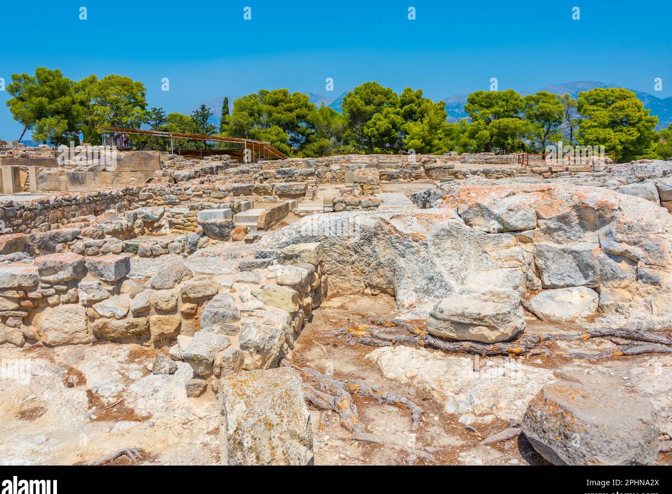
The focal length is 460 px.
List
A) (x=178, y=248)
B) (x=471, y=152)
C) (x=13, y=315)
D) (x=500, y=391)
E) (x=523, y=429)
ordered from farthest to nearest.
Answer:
(x=471, y=152)
(x=178, y=248)
(x=13, y=315)
(x=500, y=391)
(x=523, y=429)

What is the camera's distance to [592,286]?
4.93m

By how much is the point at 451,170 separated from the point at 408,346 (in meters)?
13.1

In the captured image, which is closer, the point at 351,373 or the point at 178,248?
the point at 351,373

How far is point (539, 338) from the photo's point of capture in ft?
13.5

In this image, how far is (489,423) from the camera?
2988 mm

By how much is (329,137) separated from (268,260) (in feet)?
113

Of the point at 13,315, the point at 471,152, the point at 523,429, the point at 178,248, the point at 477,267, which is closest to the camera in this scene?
the point at 523,429

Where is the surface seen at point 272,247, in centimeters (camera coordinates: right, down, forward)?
(-87, 1, 625)

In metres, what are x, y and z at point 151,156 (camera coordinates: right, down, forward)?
(-6.64, -3.28, 16.49)

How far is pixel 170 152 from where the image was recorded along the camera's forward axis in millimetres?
25638

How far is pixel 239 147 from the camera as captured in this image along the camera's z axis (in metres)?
31.2

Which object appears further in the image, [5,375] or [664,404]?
[5,375]

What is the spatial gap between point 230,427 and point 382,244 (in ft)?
12.2

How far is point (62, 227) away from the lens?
10.0m

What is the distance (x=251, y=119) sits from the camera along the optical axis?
116 ft

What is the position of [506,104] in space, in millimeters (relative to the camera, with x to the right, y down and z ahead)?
(13380, -11186, 36340)

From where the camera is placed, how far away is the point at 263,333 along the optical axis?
3.63 metres

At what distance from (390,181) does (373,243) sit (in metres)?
10.6

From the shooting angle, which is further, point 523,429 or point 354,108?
point 354,108

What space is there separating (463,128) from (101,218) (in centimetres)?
3428

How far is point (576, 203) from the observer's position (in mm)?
5295

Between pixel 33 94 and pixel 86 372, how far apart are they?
3959cm
